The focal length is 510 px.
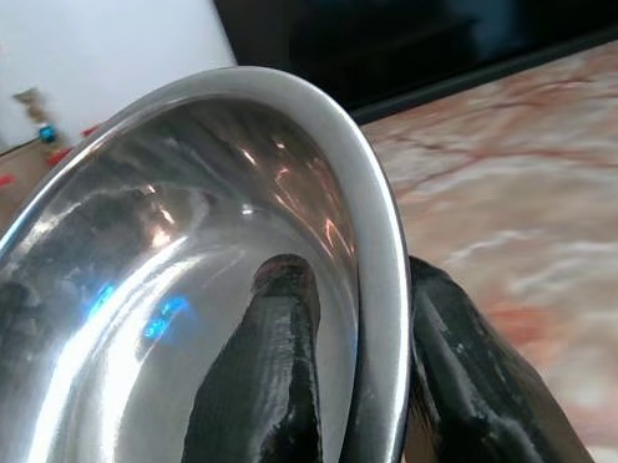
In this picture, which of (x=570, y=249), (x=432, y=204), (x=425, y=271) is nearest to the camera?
(x=425, y=271)

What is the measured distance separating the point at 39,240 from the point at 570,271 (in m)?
0.30

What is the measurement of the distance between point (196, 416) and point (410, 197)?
1.586 feet

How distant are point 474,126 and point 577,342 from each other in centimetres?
44.2

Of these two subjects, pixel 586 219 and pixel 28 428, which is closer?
pixel 28 428

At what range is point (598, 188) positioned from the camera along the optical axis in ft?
1.34

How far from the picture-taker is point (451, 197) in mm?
491

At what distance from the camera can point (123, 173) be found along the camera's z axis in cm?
16.7

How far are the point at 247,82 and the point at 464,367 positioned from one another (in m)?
0.09

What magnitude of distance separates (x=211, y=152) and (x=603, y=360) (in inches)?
8.85

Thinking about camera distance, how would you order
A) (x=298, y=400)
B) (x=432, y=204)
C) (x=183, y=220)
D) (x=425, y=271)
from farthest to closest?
(x=432, y=204) > (x=183, y=220) > (x=425, y=271) > (x=298, y=400)

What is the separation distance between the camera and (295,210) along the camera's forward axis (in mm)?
134

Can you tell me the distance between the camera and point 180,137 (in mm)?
152

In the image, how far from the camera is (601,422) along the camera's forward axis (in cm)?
22.6

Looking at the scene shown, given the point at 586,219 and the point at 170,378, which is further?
the point at 586,219

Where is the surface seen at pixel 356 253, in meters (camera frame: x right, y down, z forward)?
(0.007, 0.004, 0.080)

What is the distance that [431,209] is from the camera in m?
0.48

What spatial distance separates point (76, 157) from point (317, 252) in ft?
0.30

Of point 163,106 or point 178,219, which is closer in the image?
point 163,106

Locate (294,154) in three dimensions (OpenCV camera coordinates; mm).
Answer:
(-4, -18, 121)

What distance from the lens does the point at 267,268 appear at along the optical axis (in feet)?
0.33

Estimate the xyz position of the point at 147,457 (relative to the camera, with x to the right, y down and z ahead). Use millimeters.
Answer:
(-48, 68, 147)

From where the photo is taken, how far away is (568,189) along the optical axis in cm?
42.2
